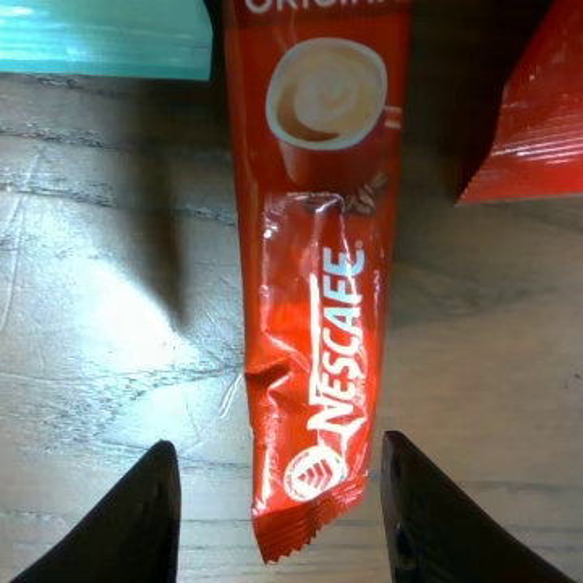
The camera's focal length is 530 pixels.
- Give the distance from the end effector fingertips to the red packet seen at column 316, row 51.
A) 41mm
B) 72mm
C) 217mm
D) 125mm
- B) 72mm
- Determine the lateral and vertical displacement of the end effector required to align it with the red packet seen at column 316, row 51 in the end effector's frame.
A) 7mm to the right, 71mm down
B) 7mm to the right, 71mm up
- B) 7mm to the right, 71mm up
